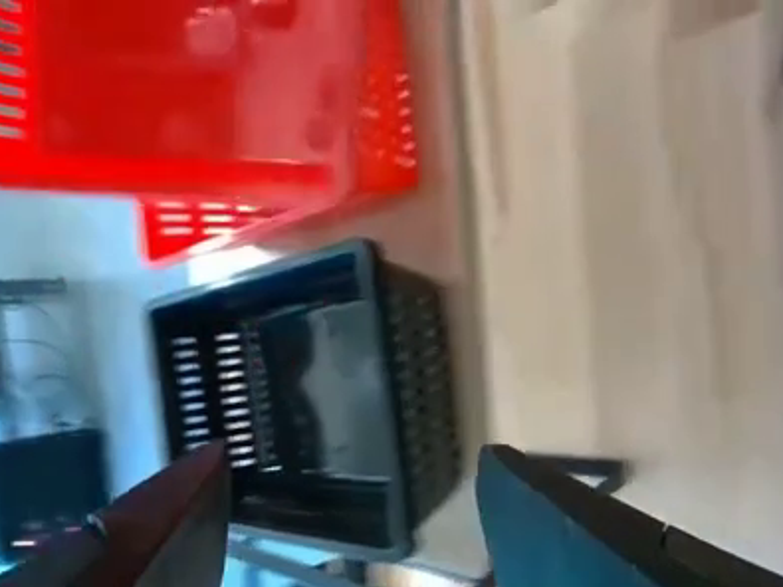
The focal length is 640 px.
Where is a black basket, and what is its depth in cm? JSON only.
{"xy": [306, 375], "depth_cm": 32.1}
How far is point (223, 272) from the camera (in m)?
0.37
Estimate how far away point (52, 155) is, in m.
0.21
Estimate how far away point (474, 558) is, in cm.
26.2
